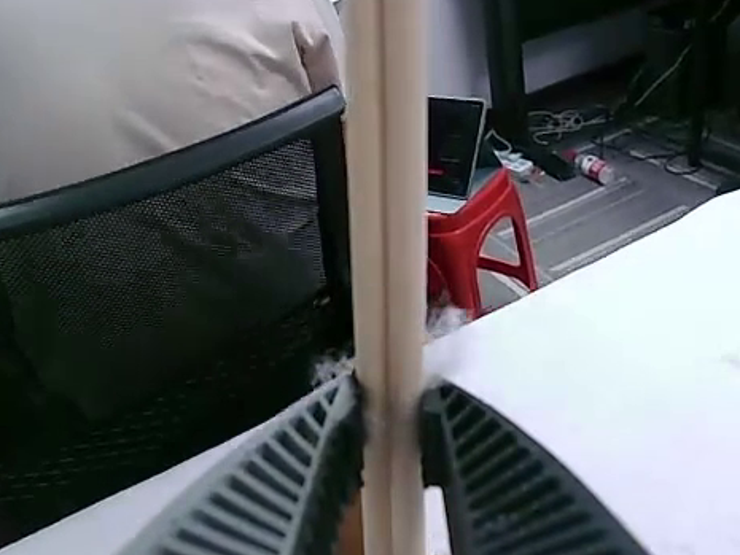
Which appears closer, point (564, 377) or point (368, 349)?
point (368, 349)

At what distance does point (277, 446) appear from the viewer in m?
0.110

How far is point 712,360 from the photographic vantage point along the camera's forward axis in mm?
480

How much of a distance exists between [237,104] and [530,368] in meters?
0.408

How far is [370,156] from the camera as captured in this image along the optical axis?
11.3cm

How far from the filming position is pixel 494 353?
51.5 cm

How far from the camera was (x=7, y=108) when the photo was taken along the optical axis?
0.658m

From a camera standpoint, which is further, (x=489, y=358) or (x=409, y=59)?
(x=489, y=358)

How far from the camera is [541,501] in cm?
9.9

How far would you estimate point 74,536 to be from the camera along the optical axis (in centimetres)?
47.4

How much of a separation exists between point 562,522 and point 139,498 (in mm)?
444

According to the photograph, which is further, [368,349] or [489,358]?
[489,358]

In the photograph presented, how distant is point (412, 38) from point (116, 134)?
629 millimetres

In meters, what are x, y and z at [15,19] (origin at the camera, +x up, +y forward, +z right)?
(0.226, 0.643, -0.311)

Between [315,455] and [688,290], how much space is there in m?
0.488

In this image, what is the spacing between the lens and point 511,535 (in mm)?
95

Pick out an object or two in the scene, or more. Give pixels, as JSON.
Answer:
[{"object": "red stool", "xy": [471, 234]}]

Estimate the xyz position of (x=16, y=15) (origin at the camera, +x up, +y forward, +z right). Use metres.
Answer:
(0.231, 0.643, -0.310)
